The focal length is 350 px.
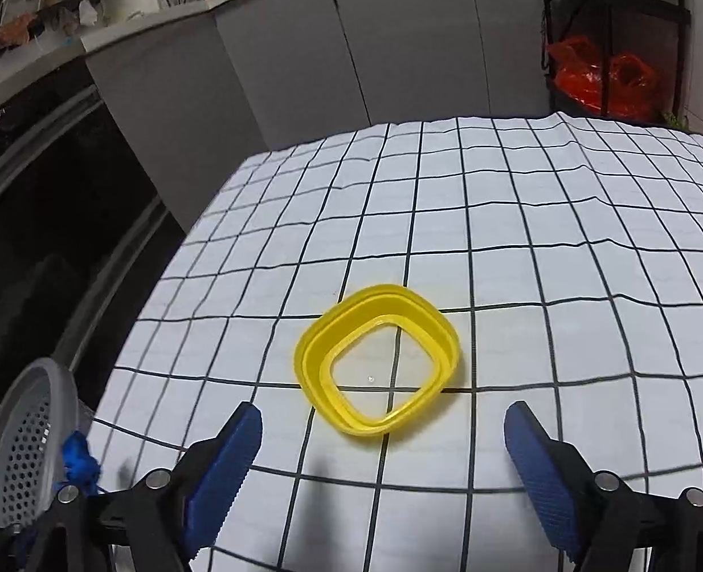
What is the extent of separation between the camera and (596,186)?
0.707ft

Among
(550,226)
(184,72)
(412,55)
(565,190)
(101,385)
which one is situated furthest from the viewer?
(412,55)

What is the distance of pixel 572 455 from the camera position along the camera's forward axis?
0.229ft

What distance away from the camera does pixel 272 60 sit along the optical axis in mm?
860

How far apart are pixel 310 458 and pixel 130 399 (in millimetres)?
155

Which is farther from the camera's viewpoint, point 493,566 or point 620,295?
point 620,295

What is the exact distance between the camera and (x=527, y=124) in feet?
1.024

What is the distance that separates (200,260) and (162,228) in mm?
469

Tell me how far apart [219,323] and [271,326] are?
0.045m

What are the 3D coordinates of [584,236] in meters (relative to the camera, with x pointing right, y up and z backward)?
(0.146, 0.035, -0.186)

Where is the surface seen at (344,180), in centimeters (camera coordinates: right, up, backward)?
(-0.7, 9.6, -31.1)

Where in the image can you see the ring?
(379, 358)

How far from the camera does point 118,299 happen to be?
54.6 cm

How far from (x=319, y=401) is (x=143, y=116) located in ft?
2.455

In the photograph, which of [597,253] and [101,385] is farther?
[101,385]

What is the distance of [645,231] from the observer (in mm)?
177

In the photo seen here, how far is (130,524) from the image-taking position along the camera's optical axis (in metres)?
0.051

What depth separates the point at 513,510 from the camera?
10.6 cm
